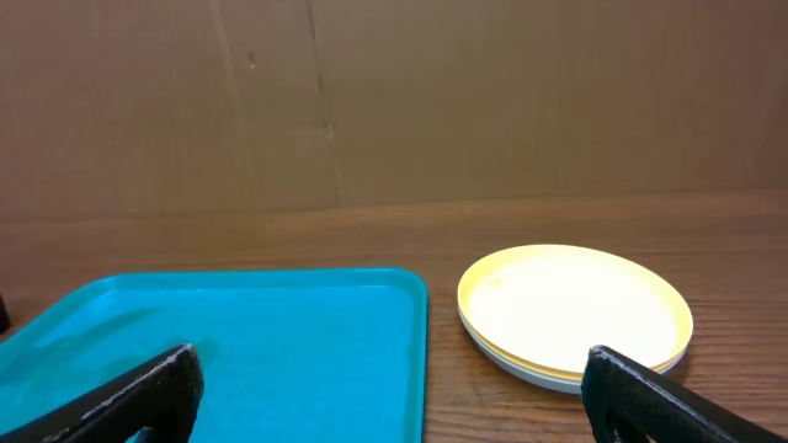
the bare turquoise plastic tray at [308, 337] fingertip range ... 30.0 cm
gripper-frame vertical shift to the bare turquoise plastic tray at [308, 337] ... down by 18.5 cm
